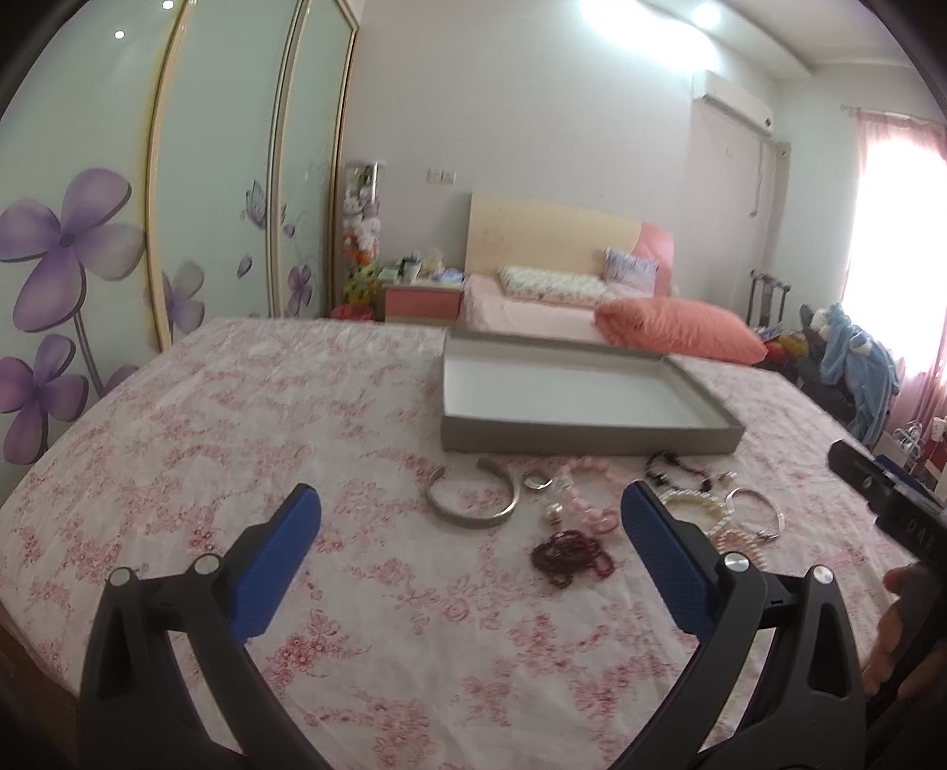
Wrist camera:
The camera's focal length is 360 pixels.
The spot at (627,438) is 22 millimeters above the bed.
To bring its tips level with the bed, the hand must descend 97 millimeters.
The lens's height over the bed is 189 millimeters.
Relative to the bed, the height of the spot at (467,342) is 18 millimeters.
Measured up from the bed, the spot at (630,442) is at 18 millimeters.
